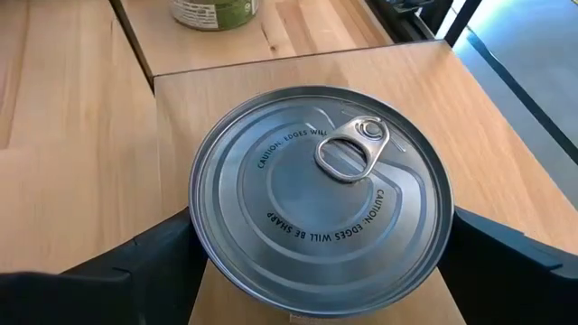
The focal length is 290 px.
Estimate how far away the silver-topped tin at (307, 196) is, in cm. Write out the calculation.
Actual size ≈ 7.6 cm
Opposite edges: (193, 162), (447, 239)
Apparent size = √((447 − 193)² + (239 − 162)²) = 265 px
Distance from the camera = focal length × actual size / apparent size = 290 × 7.6 / 265 = 8.3 cm
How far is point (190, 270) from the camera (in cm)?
8.5
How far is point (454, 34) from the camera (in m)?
0.219
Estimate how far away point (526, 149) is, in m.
0.164
